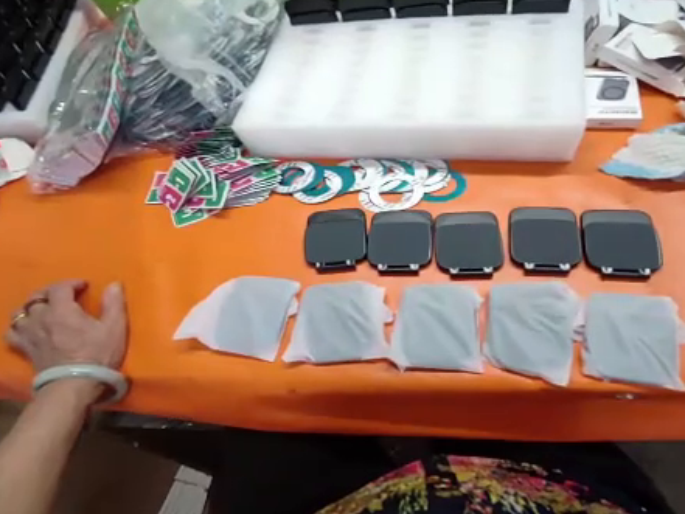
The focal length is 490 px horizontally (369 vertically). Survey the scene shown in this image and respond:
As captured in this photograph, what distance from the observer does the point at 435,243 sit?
1.459 feet

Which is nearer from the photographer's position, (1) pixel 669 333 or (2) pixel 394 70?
(1) pixel 669 333

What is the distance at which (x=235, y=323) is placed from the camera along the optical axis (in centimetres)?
43.7

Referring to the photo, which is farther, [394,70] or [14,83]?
[14,83]

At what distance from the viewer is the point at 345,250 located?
0.46 m

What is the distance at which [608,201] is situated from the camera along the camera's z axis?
1.439ft

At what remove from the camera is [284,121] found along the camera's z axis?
50.8cm

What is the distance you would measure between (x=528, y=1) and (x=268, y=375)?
0.57 metres

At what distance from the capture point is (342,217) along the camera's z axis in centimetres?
48.4

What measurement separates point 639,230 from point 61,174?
60.4 cm

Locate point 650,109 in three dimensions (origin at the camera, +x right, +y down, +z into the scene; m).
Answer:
(0.318, -0.202, 0.477)

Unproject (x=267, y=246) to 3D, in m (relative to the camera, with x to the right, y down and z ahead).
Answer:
(-0.071, -0.014, 0.483)

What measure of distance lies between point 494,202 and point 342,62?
266mm

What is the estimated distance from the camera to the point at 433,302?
1.334 ft

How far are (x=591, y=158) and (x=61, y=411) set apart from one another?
541mm

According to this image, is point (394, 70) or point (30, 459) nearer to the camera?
point (30, 459)

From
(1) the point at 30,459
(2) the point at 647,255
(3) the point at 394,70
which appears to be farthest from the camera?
(3) the point at 394,70

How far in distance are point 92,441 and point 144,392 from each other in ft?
1.16

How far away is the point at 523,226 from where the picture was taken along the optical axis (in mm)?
440

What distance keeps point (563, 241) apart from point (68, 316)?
17.40 inches

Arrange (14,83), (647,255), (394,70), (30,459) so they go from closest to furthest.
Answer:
(30,459), (647,255), (394,70), (14,83)

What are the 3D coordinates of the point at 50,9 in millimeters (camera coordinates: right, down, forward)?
(-394, -447, 664)

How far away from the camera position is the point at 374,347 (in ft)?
1.30
